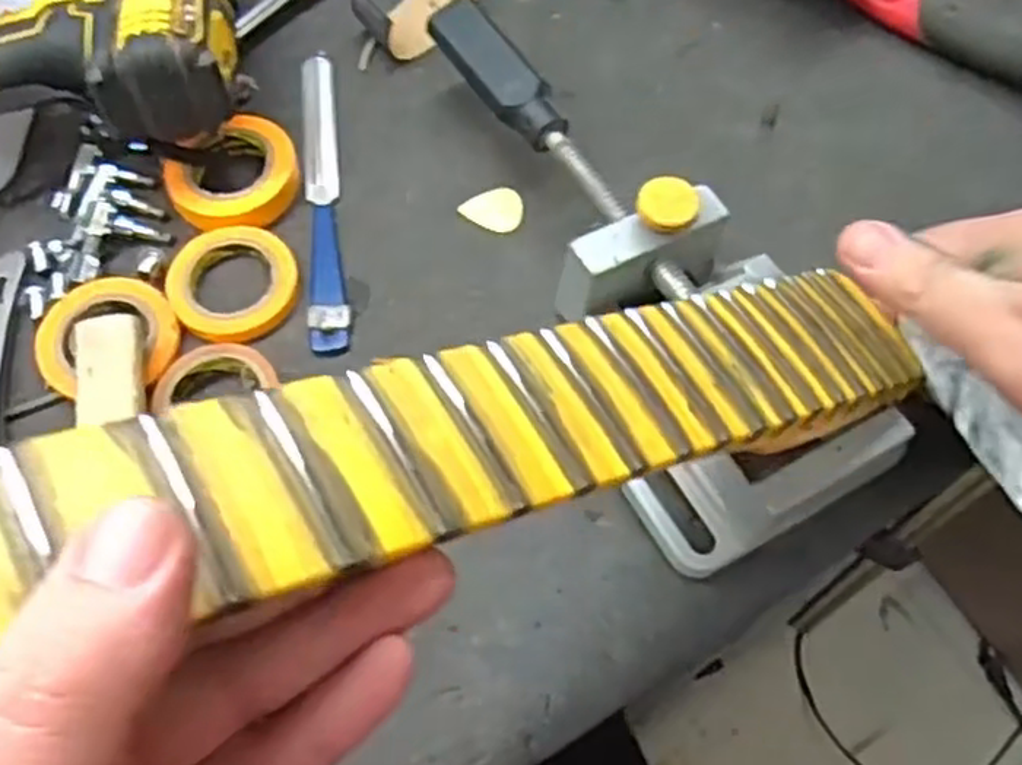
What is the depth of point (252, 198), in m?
0.43
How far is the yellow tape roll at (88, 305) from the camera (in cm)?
40.5
